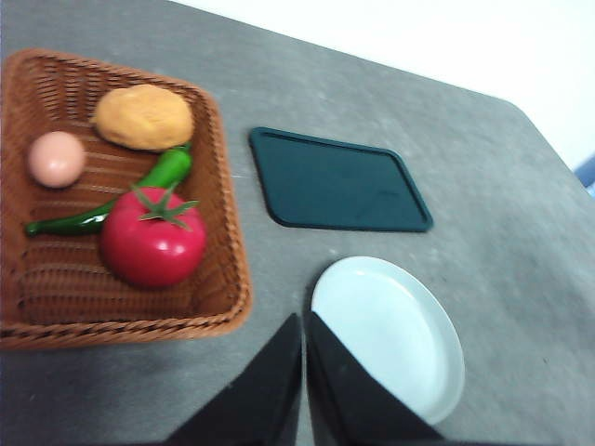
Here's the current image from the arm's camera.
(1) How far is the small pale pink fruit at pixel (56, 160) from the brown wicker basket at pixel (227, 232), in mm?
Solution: Close to 154 millimetres.
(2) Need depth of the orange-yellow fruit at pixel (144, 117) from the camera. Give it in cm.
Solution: 40.5 centimetres.
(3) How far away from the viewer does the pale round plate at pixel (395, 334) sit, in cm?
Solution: I'd estimate 46.9 centimetres.
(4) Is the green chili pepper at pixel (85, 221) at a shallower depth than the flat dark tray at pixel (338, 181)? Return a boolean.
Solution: True
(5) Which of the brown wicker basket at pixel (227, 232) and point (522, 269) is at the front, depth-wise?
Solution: The brown wicker basket at pixel (227, 232) sits closer.
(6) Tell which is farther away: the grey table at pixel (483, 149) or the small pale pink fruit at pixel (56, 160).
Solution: The grey table, by depth.
